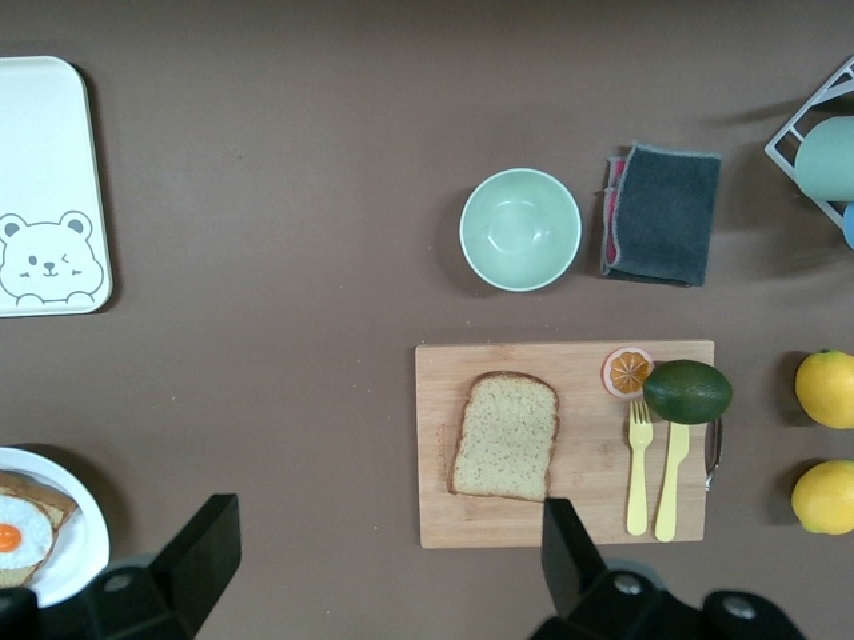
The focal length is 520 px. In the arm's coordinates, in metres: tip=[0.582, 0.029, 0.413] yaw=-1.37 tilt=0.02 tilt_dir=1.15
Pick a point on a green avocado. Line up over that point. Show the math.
Green avocado: at (686, 392)
Where the gripper would land: (422, 336)
Error right in the image ≈ 0.264 m
Error up in the image ≈ -0.051 m
Image right, in the arm's axes = (cos(yaw), sin(yaw)) = (cos(-1.37), sin(-1.37)) = (0.199, -0.980)
Image up, in the arm's axes = (-sin(yaw), cos(yaw)) = (0.980, 0.199)
Move = error right · image right + error up · image up = 0.264 · (0.199, -0.980) + (-0.051) · (0.980, 0.199) = (0.003, -0.269) m
Goal = tip + move = (0.582, 0.029) + (0.003, -0.269) = (0.585, -0.240) m
Distance to move = √(0.003² + (-0.269)²) = 0.269 m
Lined up before moving (within 0.02 m)? 0.269 ≥ 0.02, so no
